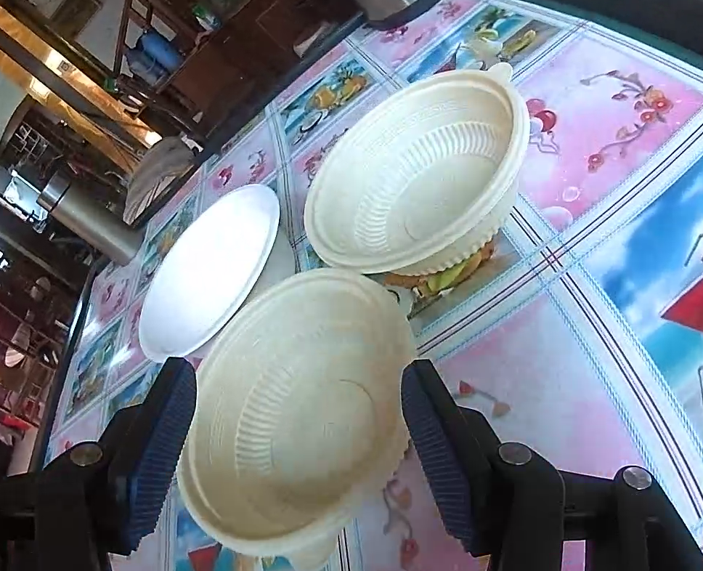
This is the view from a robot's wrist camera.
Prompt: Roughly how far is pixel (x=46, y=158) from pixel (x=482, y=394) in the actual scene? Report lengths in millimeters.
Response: approximately 6705 millimeters

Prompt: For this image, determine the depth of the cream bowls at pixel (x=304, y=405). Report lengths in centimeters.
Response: approximately 26.1 centimeters

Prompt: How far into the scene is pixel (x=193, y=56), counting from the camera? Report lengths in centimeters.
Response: approximately 266.8 centimeters

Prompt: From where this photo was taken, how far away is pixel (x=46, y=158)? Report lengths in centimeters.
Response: approximately 502.5 centimeters

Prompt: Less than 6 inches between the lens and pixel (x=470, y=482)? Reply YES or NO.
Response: YES

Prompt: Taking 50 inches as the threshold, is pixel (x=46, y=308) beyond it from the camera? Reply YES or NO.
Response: YES

